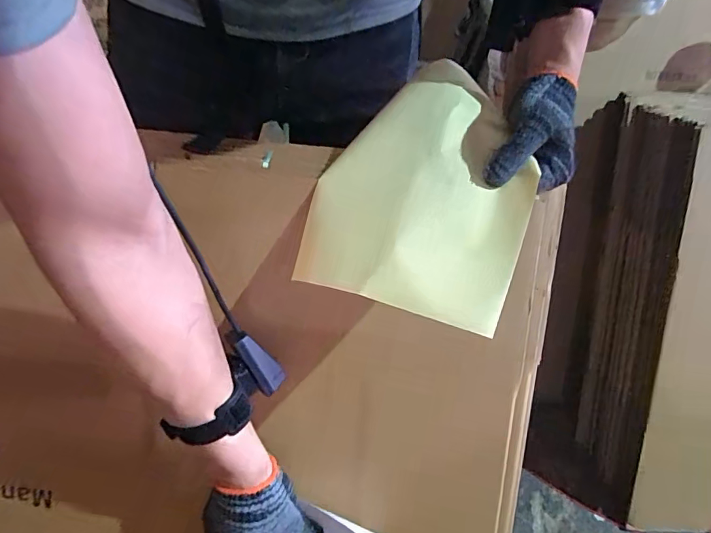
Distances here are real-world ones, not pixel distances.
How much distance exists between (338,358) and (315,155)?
0.795ft

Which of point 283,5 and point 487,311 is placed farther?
point 283,5

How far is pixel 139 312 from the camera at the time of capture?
1.084 ft

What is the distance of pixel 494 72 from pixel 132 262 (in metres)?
0.976

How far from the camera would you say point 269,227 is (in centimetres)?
52.4

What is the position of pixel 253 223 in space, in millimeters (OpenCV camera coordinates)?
(-115, -50, 517)

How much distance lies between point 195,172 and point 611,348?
2.712 ft

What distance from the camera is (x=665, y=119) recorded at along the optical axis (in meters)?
0.718

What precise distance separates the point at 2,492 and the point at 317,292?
0.454m

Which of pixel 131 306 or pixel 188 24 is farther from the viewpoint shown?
pixel 188 24

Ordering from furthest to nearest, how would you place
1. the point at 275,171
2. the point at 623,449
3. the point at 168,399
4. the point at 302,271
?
the point at 623,449
the point at 275,171
the point at 302,271
the point at 168,399

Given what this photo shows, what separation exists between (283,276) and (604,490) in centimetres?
82.5

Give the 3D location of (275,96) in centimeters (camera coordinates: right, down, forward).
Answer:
(-9.1, -19.7, 52.0)

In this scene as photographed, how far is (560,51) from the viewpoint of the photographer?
0.392m

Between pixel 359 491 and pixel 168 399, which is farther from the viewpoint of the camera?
pixel 359 491

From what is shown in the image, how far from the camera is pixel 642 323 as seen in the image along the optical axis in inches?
30.60

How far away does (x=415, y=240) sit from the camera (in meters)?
0.377

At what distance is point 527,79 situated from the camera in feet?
1.362

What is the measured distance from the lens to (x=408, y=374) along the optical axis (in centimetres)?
49.1

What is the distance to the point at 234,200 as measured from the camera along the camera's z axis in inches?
19.98

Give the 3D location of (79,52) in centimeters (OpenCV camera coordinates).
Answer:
(-14.3, -11.2, 24.6)

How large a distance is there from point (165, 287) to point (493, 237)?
263mm

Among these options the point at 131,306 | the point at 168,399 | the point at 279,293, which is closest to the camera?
the point at 131,306
